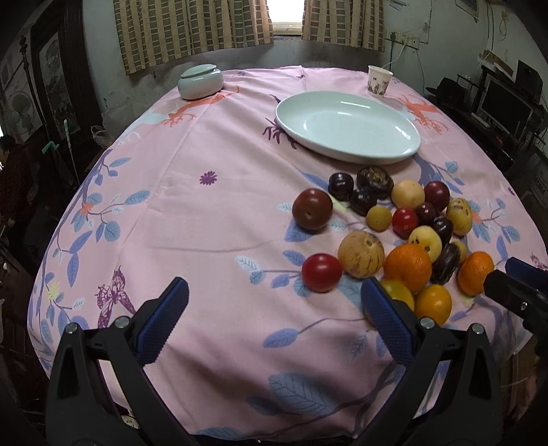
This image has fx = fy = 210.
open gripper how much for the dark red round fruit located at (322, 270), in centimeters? Around 3.3 centimeters
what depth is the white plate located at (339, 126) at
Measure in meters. Around 0.340 meters
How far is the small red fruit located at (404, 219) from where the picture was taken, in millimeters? Around 186 millimeters
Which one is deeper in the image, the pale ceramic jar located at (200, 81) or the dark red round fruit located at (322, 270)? The pale ceramic jar
